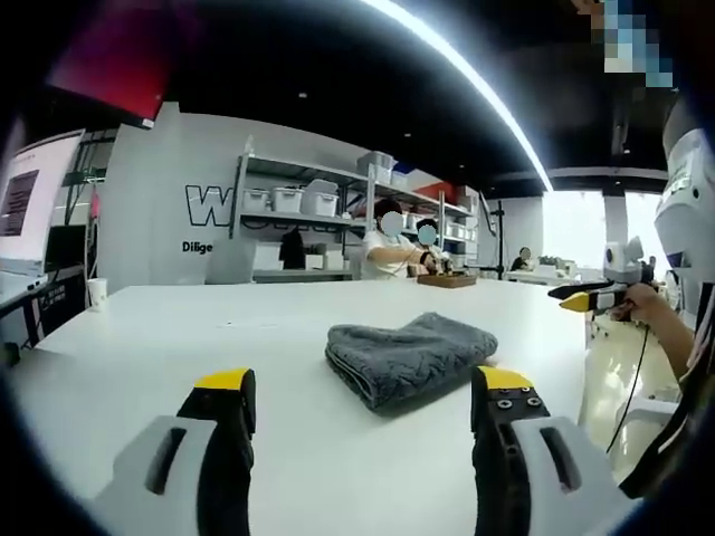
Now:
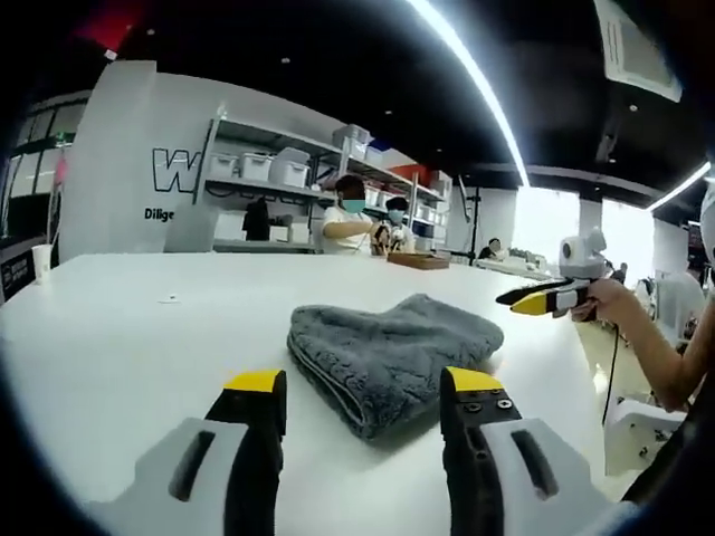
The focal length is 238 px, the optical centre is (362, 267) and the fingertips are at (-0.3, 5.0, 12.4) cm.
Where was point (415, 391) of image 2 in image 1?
[406, 377]
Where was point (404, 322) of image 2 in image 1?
[412, 334]
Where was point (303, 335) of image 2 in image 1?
[336, 345]
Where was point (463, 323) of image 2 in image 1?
[463, 333]
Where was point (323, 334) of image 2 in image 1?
[350, 344]
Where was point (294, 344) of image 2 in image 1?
[330, 352]
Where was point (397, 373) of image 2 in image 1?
[394, 365]
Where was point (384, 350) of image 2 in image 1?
[392, 353]
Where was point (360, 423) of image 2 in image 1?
[370, 397]
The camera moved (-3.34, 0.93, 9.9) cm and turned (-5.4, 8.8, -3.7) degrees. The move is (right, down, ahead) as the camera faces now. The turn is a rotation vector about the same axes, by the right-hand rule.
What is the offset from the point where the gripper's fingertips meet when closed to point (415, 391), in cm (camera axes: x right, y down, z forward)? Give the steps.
Match in image 1: (406, 377)
Lens distortion: noticeable, but triangulation still works here
Corrected for the turn = (406, 377) rotated by (5.4, -8.8, 3.7) degrees = (362, 351)
Parallax in x = 362 - 415 = -53 px
Pixels from centre = 362 - 362 = 0 px
Depth = (focal length * move right - pixels from centre * move ahead) / parallax = (238 * (-3.34) - 0 * 9.9) / (-53) = (-794.92 - 0) / (-53) = -794.92 / (-53) = 15.0 cm
Right of the camera ≈ 3.8 cm
Down from the camera ≈ 8.8 cm
Offset = (right, down, depth) - fingertips = (3.8, 8.8, 15.0) - (-0.3, 5.0, 12.4) = (4.1, 3.8, 2.6) cm
Is that point where the fingertips would close? no
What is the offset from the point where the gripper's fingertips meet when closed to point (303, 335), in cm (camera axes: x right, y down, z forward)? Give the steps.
Match in image 1: (336, 345)
Lens distortion: small
Corrected for the turn = (336, 345) rotated by (5.4, -8.8, 3.7) degrees = (295, 320)
Parallax in y = 320 - 335 = -15 px
Pixels from centre = 320 - 267 = 53 px
Depth = (focal length * move down - pixels from centre * move ahead) / parallax = (238 * 0.93 - 53 * 9.9) / (-15) = (221.34 - 524.7) / (-15) = -303.36 / (-15) = 20.2 cm
Right of the camera ≈ -5.3 cm
Down from the camera ≈ 6.1 cm
Offset = (right, down, depth) - fingertips = (-5.3, 6.1, 20.2) - (-0.3, 5.0, 12.4) = (-5.0, 1.1, 7.8) cm
Is that point where the fingertips would close? no
